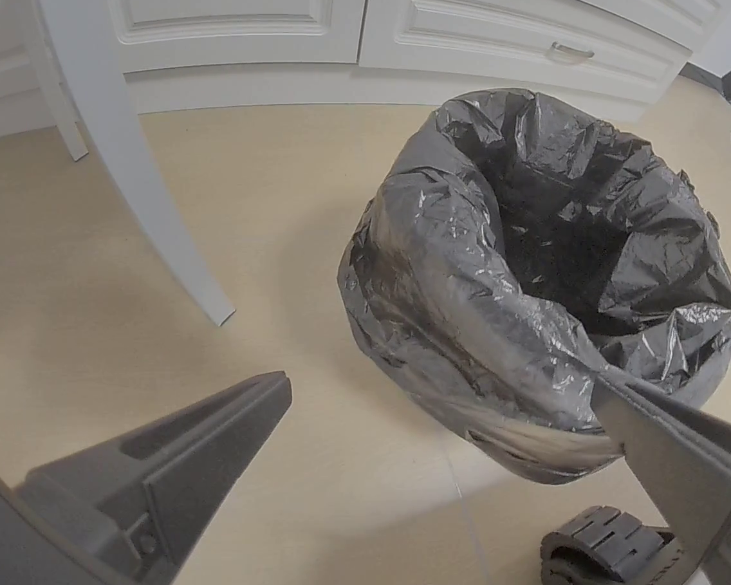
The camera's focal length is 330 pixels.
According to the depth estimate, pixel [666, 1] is 295 mm from the camera.
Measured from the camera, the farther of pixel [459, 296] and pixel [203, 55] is pixel [203, 55].
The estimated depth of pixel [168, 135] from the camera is 453 mm.
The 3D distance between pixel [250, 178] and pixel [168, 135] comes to 171 mm.
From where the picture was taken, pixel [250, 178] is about 436 mm away.
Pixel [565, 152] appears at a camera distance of 204 mm.
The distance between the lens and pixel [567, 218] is 238 mm.
